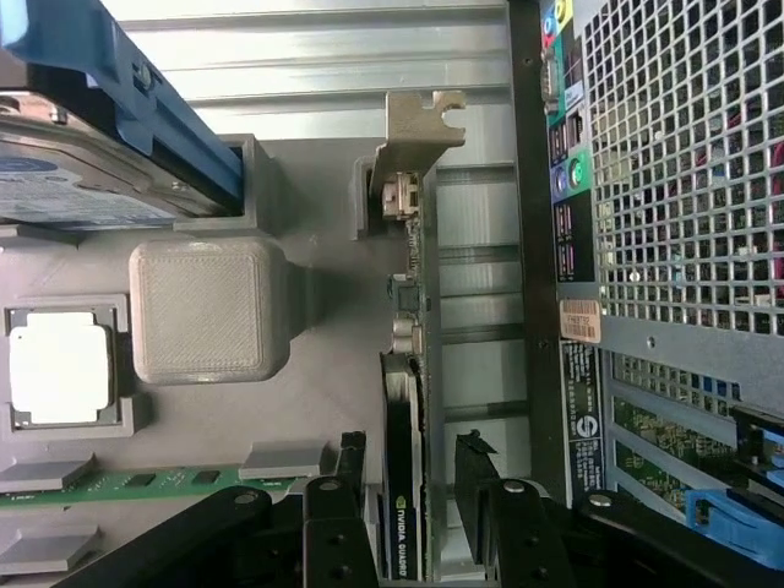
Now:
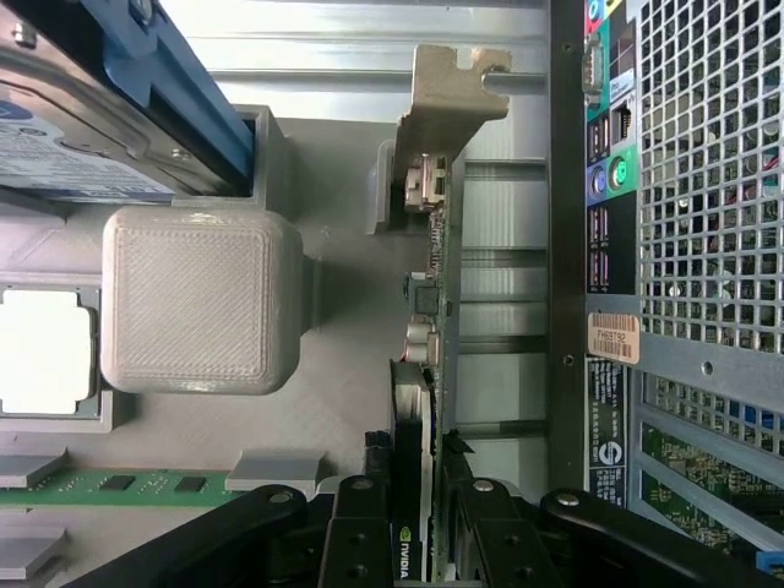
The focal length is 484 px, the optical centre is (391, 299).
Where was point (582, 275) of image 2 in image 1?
[552, 266]
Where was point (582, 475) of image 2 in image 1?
[562, 448]
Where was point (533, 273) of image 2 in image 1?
[509, 267]
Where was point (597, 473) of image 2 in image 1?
[576, 445]
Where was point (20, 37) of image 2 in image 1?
[55, 117]
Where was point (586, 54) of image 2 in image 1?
[543, 66]
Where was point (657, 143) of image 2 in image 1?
[604, 147]
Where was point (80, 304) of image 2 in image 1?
[96, 322]
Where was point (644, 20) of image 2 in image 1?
[588, 37]
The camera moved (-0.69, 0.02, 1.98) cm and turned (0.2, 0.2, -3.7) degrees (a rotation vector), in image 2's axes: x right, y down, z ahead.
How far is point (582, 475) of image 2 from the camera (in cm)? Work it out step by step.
Same point in image 1: (562, 448)
Lens distortion: small
Without the rotation = (562, 448) rotated by (-0.2, -0.2, 3.7) degrees = (550, 460)
Parallax in x = 550 - 582 = -32 px
Pixels from centre = 550 - 391 = 159 px
Depth = (focal length * move right - pixels from centre * move ahead) / parallax = (484 * (-0.69) - 159 * 1.98) / (-32) = (-333.96 - 314.82) / (-32) = -648.78 / (-32) = 20.3 cm
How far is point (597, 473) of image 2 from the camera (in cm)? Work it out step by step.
Same point in image 1: (576, 445)
Lens distortion: small
Without the rotation = (576, 445) rotated by (-0.2, -0.2, 3.7) degrees = (564, 458)
Parallax in x = 564 - 597 = -33 px
Pixels from centre = 564 - 391 = 173 px
Depth = (focal length * move right - pixels from centre * move ahead) / parallax = (484 * (-0.69) - 173 * 1.98) / (-33) = (-333.96 - 342.54) / (-33) = -676.5 / (-33) = 20.5 cm
